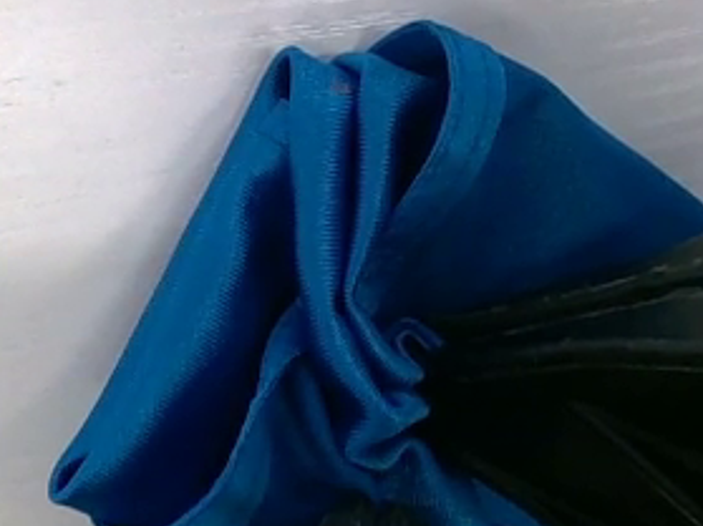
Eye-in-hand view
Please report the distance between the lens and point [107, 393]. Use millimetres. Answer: Roughly 144 mm.
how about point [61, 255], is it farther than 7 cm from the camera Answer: Yes.
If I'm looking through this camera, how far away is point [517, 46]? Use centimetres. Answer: Roughly 15.9 cm.
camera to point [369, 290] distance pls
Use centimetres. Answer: Roughly 13.8 cm.
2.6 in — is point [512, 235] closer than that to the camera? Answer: No.
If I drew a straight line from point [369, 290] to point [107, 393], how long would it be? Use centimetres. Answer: Roughly 4.1 cm.
